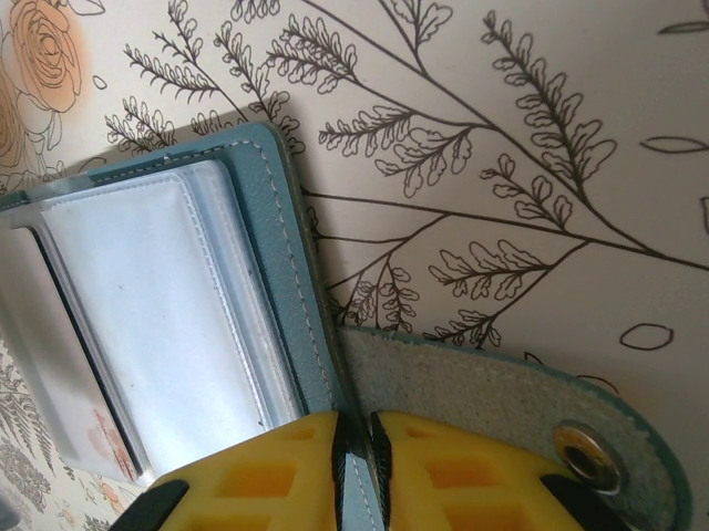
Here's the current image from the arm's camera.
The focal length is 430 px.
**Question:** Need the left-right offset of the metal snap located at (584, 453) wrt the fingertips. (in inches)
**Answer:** right: 1.4

